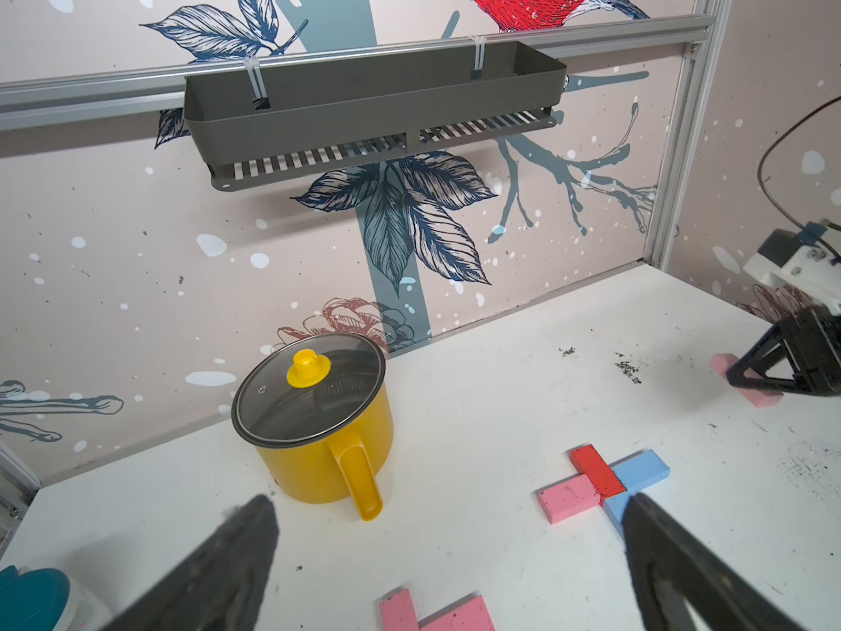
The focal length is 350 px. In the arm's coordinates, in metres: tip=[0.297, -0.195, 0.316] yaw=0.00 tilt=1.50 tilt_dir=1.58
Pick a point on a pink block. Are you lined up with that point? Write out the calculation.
Pink block: at (573, 496)
Going straight down, the gripper lands: below the picture
Gap right in the picture ≈ 0.114 m
Gap up in the picture ≈ 0.178 m
Picture right, in the arm's axes = (cos(yaw), sin(yaw)) = (cos(0.00), sin(0.00)) = (1.000, 0.000)
Picture up, in the arm's axes = (-sin(yaw), cos(yaw)) = (0.000, 1.000)
Move = gap right × picture right + gap up × picture up = 0.114 × (1.000, 0.000) + 0.178 × (0.000, 1.000) = (0.114, 0.178) m
New position = tip + move = (0.297, -0.195) + (0.114, 0.178) = (0.411, -0.017) m
Length of the move = √(0.114² + 0.178²) = 0.211 m
Lined up (within 0.02 m)? 0.211 ≥ 0.02, so no
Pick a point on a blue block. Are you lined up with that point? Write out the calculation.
Blue block: at (643, 469)
Going straight down, the gripper lands: below the picture
Gap right in the picture ≈ 0.200 m
Gap up in the picture ≈ 0.202 m
Picture right, in the arm's axes = (cos(yaw), sin(yaw)) = (cos(0.00), sin(0.00)) = (1.000, 0.000)
Picture up, in the arm's axes = (-sin(yaw), cos(yaw)) = (0.000, 1.000)
Move = gap right × picture right + gap up × picture up = 0.200 × (1.000, 0.000) + 0.202 × (0.000, 1.000) = (0.200, 0.202) m
New position = tip + move = (0.297, -0.195) + (0.200, 0.202) = (0.497, 0.007) m
Length of the move = √(0.200² + 0.202²) = 0.284 m
Lined up (within 0.02 m)? 0.284 ≥ 0.02, so no
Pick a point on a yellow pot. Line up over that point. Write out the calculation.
Yellow pot: at (310, 408)
Going straight down, the gripper lands: below the picture
Gap right in the picture ≈ -0.159 m
Gap up in the picture ≈ 0.214 m
Picture right, in the arm's axes = (cos(yaw), sin(yaw)) = (cos(0.00), sin(0.00)) = (1.000, 0.000)
Picture up, in the arm's axes = (-sin(yaw), cos(yaw)) = (0.000, 1.000)
Move = gap right × picture right + gap up × picture up = -0.159 × (1.000, 0.000) + 0.214 × (0.000, 1.000) = (-0.159, 0.214) m
New position = tip + move = (0.297, -0.195) + (-0.159, 0.214) = (0.138, 0.019) m
Length of the move = √((-0.159)² + 0.214²) = 0.267 m
Lined up before the move (within 0.02 m)? 0.267 ≥ 0.02, so no
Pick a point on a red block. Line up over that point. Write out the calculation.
Red block: at (587, 461)
Going straight down, the gripper lands: below the picture
Gap right in the picture ≈ 0.142 m
Gap up in the picture ≈ 0.217 m
Picture right, in the arm's axes = (cos(yaw), sin(yaw)) = (cos(0.00), sin(0.00)) = (1.000, 0.000)
Picture up, in the arm's axes = (-sin(yaw), cos(yaw)) = (0.000, 1.000)
Move = gap right × picture right + gap up × picture up = 0.142 × (1.000, 0.000) + 0.217 × (0.000, 1.000) = (0.142, 0.217) m
New position = tip + move = (0.297, -0.195) + (0.142, 0.217) = (0.439, 0.022) m
Length of the move = √(0.142² + 0.217²) = 0.259 m
Lined up before the move (within 0.02 m)? 0.259 ≥ 0.02, so no
